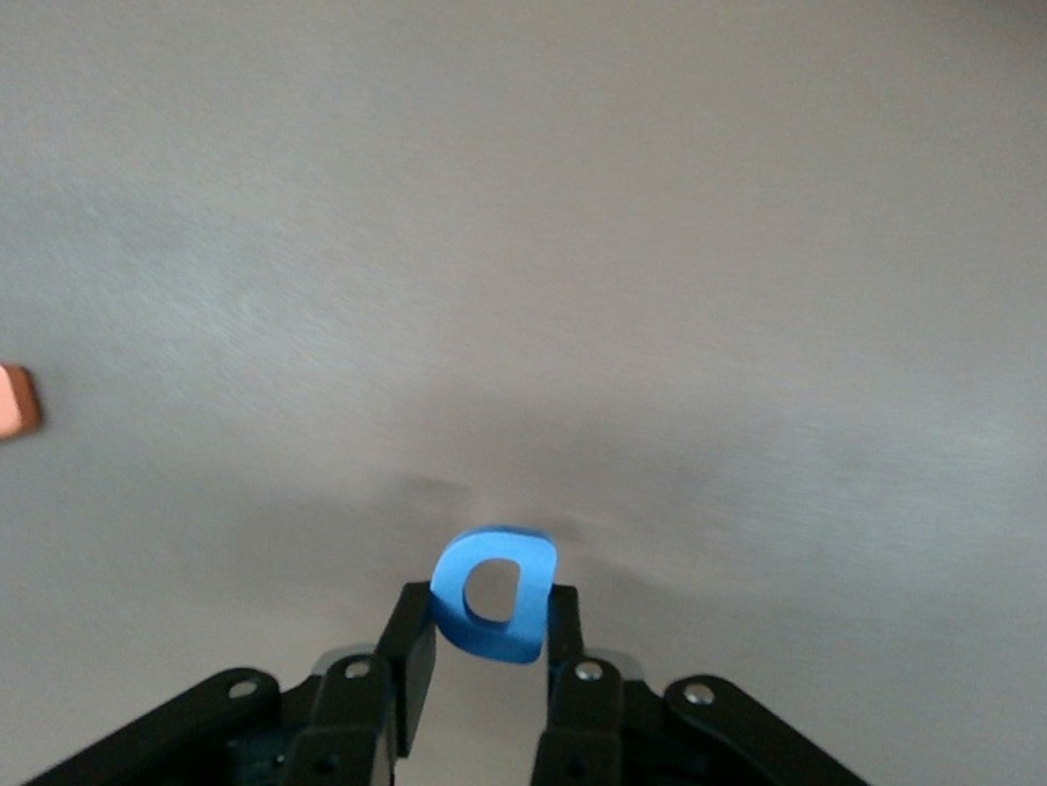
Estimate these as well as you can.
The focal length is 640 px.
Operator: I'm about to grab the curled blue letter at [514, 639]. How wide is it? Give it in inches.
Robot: ~1.1 inches
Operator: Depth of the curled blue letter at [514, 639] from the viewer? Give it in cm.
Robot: ~15.3 centimeters
